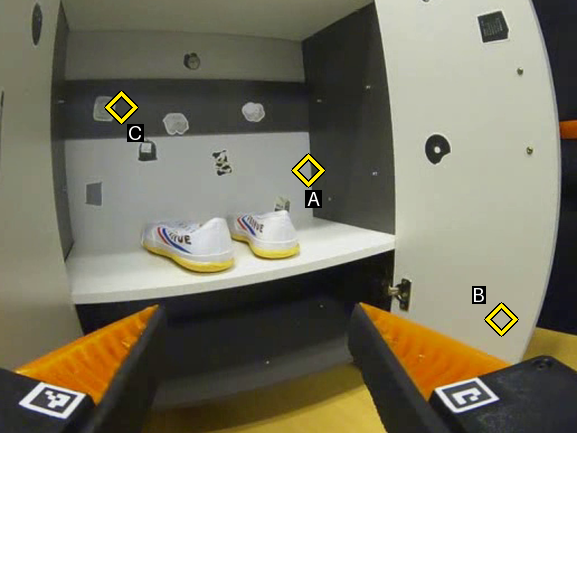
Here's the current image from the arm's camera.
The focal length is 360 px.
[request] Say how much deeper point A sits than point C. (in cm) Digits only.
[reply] 22.0
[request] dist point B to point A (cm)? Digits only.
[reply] 53.1
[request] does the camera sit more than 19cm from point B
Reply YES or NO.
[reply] YES
